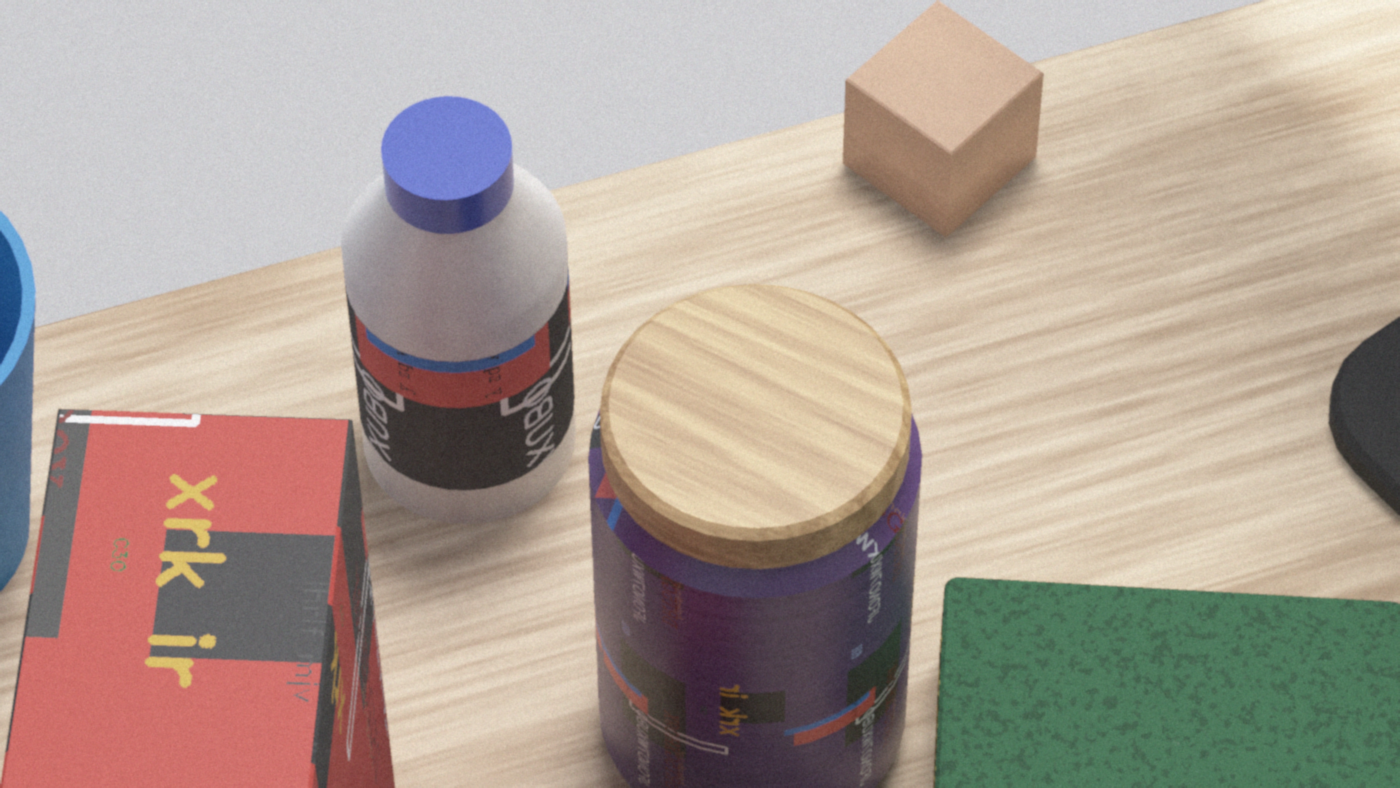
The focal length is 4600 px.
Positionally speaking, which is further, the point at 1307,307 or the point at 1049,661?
the point at 1307,307

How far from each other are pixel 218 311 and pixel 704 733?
8.04 inches

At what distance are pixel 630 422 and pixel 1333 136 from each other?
0.286 meters

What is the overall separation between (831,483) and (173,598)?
14.7 centimetres

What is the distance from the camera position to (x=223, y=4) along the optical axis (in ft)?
6.996

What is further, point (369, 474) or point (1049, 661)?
point (369, 474)

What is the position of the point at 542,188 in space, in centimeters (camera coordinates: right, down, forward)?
(-3.7, -4.8, 108.1)

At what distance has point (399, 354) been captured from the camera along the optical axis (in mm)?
1076

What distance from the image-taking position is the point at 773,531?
97.2cm

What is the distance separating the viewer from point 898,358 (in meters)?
1.157

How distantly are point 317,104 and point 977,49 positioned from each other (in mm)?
963

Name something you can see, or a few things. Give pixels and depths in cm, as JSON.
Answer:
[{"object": "cube", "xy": [942, 118], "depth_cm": 115.6}]

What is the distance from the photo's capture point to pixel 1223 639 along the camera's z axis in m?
1.072

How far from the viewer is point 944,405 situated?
1149 mm

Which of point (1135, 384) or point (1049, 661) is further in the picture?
point (1135, 384)

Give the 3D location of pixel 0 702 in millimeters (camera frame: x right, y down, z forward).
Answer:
(-168, 74, 1101)

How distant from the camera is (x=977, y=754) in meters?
1.055

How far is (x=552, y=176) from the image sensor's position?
6.805 ft
